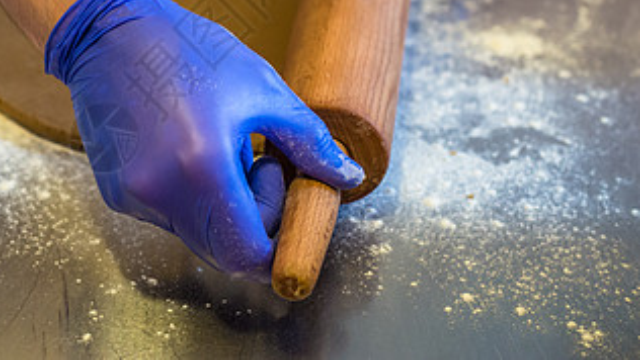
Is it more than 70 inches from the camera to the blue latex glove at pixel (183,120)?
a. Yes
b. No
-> b
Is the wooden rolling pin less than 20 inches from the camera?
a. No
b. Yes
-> a
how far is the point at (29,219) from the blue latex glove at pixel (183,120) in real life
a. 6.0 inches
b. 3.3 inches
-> a
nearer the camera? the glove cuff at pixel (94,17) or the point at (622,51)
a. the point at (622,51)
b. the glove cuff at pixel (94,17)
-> b
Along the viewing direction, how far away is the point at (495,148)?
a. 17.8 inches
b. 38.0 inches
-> b
